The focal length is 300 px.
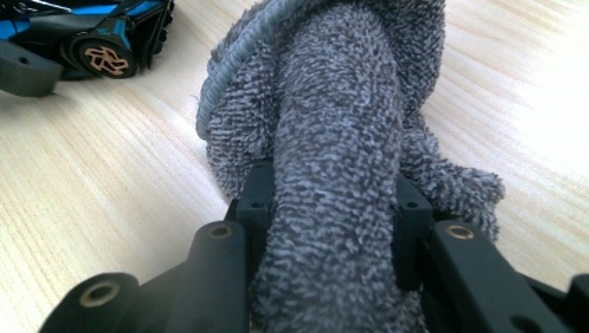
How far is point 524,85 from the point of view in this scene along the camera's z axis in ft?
0.459

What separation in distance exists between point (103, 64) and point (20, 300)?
3.79 inches

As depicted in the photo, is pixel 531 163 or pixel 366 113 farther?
pixel 531 163

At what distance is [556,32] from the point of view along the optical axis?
15.7 centimetres

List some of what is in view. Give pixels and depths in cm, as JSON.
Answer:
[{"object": "grey towel", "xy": [341, 117], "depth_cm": 7.5}]

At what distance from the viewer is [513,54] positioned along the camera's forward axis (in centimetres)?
14.9

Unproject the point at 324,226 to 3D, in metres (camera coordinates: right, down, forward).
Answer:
(0.007, 0.013, 0.065)

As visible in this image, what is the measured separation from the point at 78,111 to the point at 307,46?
110 mm

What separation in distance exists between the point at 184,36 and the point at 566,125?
0.599 ft

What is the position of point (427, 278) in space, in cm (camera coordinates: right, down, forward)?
(3.0, 2.5, 6.7)

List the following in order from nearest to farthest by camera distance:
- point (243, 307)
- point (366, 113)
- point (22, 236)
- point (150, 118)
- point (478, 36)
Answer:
point (243, 307), point (366, 113), point (22, 236), point (150, 118), point (478, 36)

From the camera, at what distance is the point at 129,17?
0.413 ft

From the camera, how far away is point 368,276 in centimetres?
6.3

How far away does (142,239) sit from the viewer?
10.6 cm

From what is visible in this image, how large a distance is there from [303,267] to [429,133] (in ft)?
0.242

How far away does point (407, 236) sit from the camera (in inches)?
2.81

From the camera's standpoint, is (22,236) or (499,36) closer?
(22,236)

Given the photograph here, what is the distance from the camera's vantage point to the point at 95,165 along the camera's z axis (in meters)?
0.120
